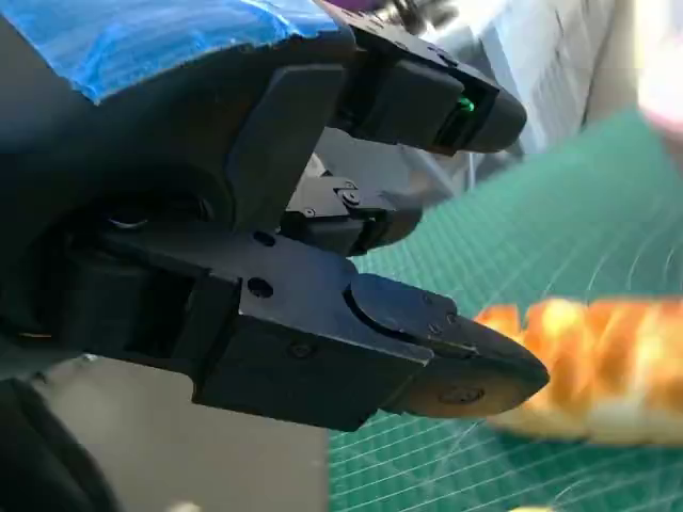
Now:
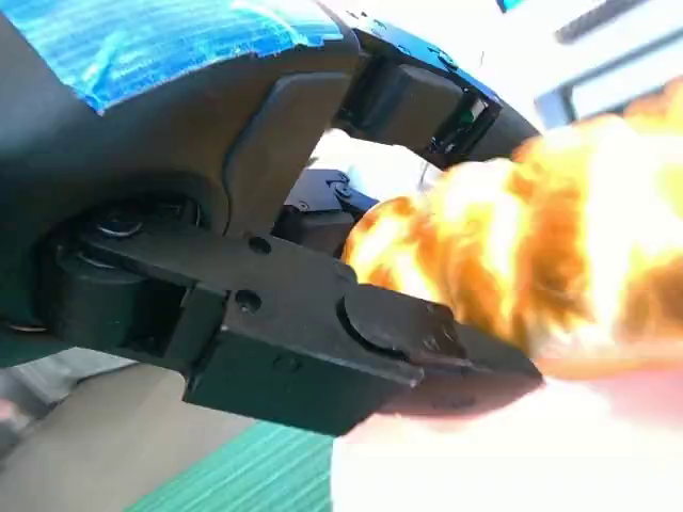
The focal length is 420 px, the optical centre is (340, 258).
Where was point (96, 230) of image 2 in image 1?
on the gripper
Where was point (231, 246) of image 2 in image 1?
on the gripper
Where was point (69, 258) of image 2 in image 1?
on the gripper
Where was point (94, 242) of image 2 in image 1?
on the gripper
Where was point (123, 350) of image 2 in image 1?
on the gripper
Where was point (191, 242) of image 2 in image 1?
on the gripper
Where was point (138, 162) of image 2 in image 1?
on the gripper
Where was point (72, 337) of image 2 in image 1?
on the gripper
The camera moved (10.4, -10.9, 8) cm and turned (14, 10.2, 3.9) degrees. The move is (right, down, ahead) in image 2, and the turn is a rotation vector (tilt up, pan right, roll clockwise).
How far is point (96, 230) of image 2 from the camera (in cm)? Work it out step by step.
Same point in image 1: it moves with the camera, so can't triangulate
Depth by eye ≈ 5.7 cm
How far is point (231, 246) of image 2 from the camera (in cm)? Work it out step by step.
Same point in image 1: it moves with the camera, so can't triangulate
Depth by eye ≈ 6.6 cm
